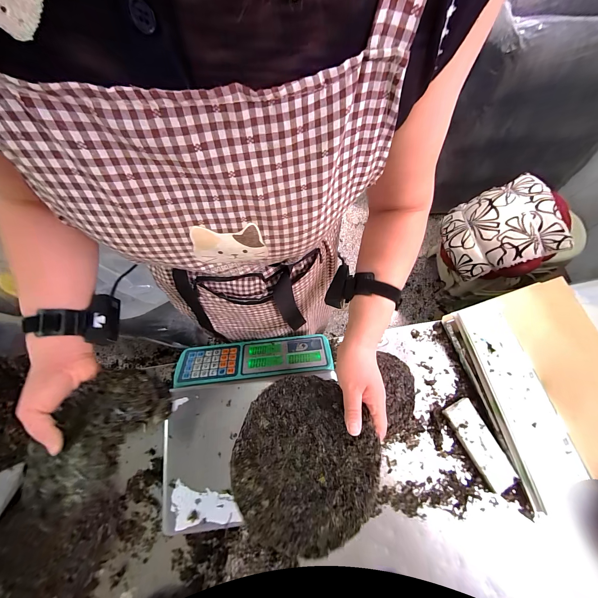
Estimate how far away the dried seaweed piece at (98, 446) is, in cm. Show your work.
Edges: (144, 372), (33, 508)
Actual size ≈ 22.2 cm
Size in pixels = √((144 − 33)² + (508 − 372)²) = 176 px
Focal length ≈ 250 px
Depth = focal length × actual size ÷ size in pixels = 250 × 22.2 ÷ 176 = 31.5 cm
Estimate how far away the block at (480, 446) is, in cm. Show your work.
Edges: (452, 404), (508, 490)
Actual size ≈ 25.0 cm
Size in pixels = √((508 − 452)² + (490 − 404)²) = 103 px
Depth = focal length × actual size ÷ size in pixels = 250 × 25.0 ÷ 103 = 60.7 cm
